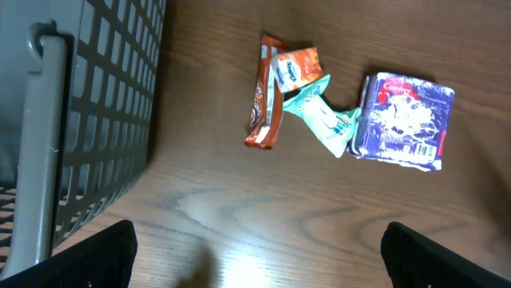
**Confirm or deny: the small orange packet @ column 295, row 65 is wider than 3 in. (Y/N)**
N

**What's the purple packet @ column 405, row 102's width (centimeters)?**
It's about 12.4 cm across.

